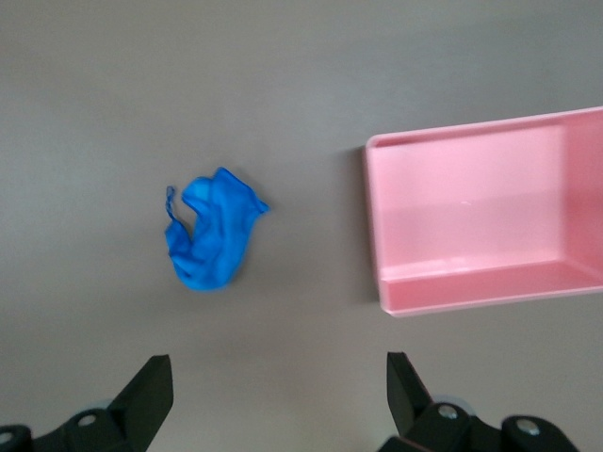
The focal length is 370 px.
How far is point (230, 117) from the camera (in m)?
0.540
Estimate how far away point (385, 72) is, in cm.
52.4
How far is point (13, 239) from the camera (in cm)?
58.0
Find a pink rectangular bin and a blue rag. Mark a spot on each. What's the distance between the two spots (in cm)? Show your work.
Pink rectangular bin: at (486, 209), depth ≈ 56.5 cm
Blue rag: at (205, 259), depth ≈ 57.3 cm
Offset across the image ≈ 44.6 cm
Depth offset = 57.3 - 56.5 = 0.8 cm
Straight-line distance = sqrt(offset across the image^2 + depth offset^2) = sqrt(44.6^2 + 0.8^2) = 44.6 cm
